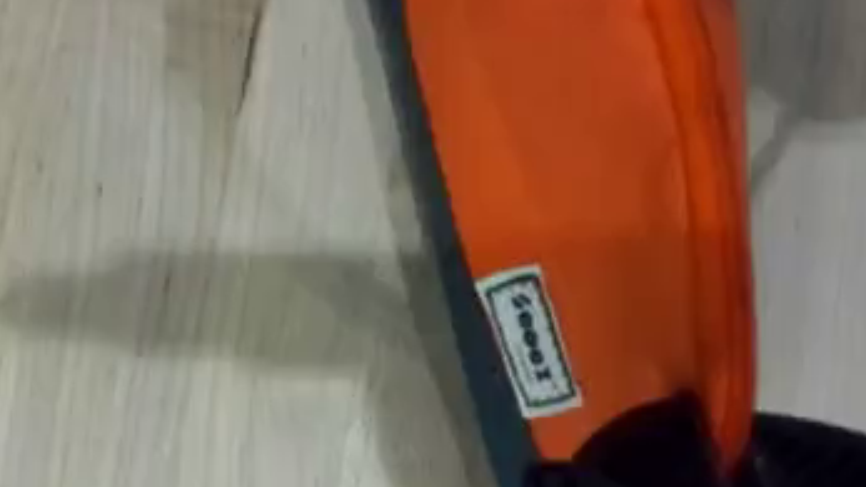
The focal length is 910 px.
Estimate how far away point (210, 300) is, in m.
0.262
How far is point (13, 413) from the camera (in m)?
0.253
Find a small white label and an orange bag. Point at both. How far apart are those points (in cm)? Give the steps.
Small white label: at (515, 295), depth ≈ 22.4 cm
Orange bag: at (570, 8), depth ≈ 20.4 cm
Difference in the image plane ≈ 6.4 cm
Depth difference = 22.4 - 20.4 = 2.0 cm
Straight-line distance = √(difference in the image plane² + depth difference²) = √(6.4² + 2.0²) = 6.7 cm
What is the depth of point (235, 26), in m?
0.265
